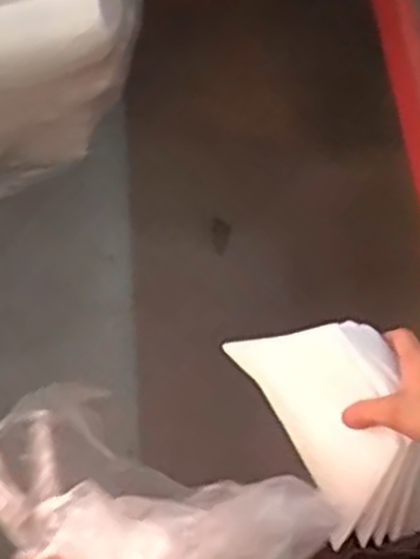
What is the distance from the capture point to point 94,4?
3.993 feet

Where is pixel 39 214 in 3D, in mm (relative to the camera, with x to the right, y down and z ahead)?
(-296, -114, 1428)

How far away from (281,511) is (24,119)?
1.022m

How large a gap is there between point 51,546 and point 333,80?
3.528ft

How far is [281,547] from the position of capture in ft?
1.768

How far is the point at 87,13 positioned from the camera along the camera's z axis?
121.8 centimetres

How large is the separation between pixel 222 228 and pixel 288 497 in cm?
103.5

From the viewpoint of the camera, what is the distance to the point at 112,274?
1.465m

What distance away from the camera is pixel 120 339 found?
1.449 meters

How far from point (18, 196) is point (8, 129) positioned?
11.8cm

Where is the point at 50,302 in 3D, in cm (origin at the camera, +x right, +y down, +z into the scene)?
(-27.3, 3.7, 142.5)

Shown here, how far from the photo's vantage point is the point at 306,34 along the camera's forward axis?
1.451m

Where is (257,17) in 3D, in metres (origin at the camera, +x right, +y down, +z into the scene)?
(0.086, -0.471, 1.457)

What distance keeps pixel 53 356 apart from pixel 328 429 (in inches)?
31.52

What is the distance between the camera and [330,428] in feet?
2.295

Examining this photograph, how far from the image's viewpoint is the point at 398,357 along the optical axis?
0.689 metres

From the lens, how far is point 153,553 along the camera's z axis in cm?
54.2
